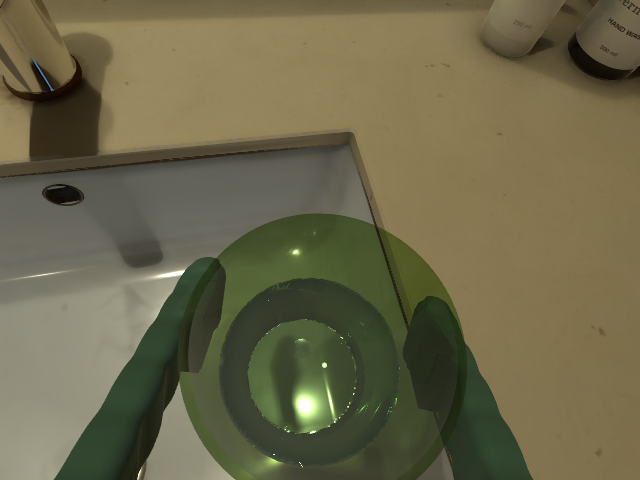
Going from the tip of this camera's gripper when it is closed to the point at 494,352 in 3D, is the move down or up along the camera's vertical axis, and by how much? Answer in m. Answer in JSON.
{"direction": "down", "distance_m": 0.038}

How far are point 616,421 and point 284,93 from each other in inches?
12.52

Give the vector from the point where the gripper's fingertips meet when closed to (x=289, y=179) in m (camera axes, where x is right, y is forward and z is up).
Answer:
(-0.026, 0.179, 0.086)

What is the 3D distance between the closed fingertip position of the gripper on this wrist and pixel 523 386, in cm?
15.3

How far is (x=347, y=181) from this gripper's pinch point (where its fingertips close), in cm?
19.4

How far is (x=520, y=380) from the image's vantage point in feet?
0.792

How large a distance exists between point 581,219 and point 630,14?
0.181m

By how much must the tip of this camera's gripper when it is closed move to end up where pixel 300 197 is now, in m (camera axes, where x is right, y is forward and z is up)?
(-0.017, 0.206, 0.073)

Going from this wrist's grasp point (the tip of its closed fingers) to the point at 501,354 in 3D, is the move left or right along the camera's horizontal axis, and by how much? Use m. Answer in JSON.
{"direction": "right", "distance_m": 0.115}

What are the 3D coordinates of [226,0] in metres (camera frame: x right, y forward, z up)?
(-0.085, 0.358, 0.217)

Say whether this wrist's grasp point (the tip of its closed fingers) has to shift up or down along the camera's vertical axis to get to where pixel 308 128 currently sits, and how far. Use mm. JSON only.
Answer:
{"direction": "up", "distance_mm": 118}

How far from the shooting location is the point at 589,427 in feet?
0.769

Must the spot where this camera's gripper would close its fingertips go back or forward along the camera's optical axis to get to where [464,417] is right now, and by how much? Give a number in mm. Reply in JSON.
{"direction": "back", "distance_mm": 58}

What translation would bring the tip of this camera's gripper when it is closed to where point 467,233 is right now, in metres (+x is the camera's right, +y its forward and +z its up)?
(0.107, 0.109, 0.037)

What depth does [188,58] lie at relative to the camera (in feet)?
1.056

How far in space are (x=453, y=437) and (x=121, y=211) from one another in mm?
314

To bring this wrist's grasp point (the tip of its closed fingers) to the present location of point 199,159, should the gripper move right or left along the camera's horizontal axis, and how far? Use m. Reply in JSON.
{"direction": "left", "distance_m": 0.092}

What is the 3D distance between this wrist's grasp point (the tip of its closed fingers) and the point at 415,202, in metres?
0.147

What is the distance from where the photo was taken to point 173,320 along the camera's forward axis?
0.422ft

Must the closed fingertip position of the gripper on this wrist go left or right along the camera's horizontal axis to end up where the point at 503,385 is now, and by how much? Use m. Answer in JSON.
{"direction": "right", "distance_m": 0.112}
